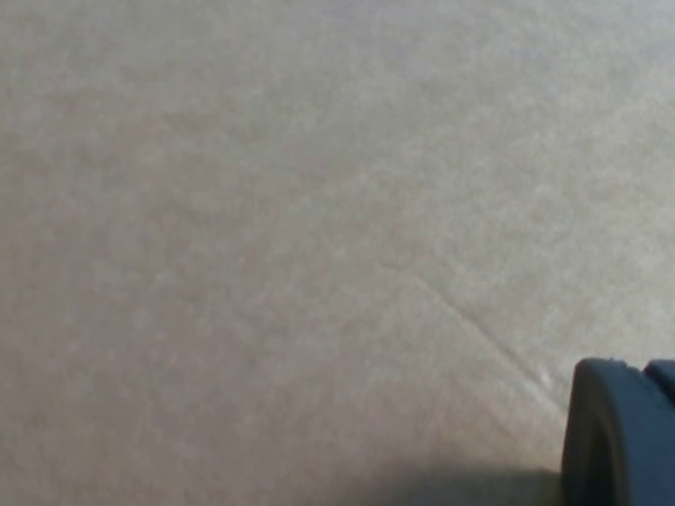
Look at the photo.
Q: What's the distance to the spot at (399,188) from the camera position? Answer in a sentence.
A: The z-distance from the camera to the spot at (399,188) is 14 cm.
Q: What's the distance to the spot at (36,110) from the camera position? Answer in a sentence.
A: The z-distance from the camera to the spot at (36,110) is 14 cm.
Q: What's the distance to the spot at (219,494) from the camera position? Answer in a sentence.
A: The z-distance from the camera to the spot at (219,494) is 10 cm.
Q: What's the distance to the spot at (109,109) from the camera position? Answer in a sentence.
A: The z-distance from the camera to the spot at (109,109) is 14 cm.
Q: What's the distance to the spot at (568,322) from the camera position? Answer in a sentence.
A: The z-distance from the camera to the spot at (568,322) is 13 cm.
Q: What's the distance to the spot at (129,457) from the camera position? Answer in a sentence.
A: The z-distance from the camera to the spot at (129,457) is 11 cm.
